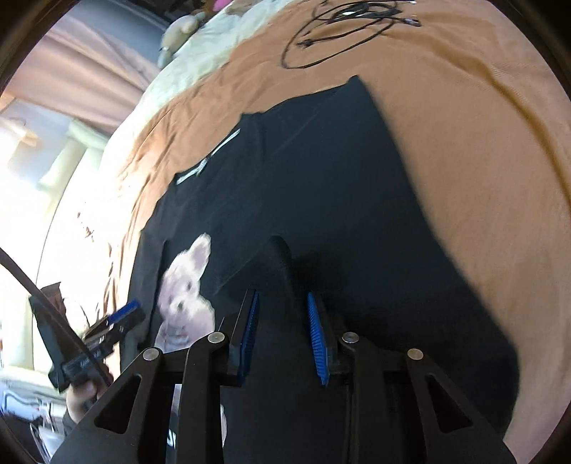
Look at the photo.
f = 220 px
### I want the depth gap: how far behind the surface at (309, 210) is the surface at (225, 61), in mm? Reply in plain English.
326 mm behind.

### I want the depth gap: how far behind the surface at (353, 200) is the surface at (187, 104), in mm? Reply in plain English.
378 mm behind.

### how far is it the surface at (355, 197) to the surface at (309, 210)
Use mm. Reply in plain English.
The distance is about 36 mm.

### Give the depth of the surface at (377, 131) relative to the camera. Use mm. Reply in plain English.
I'd estimate 149 mm.

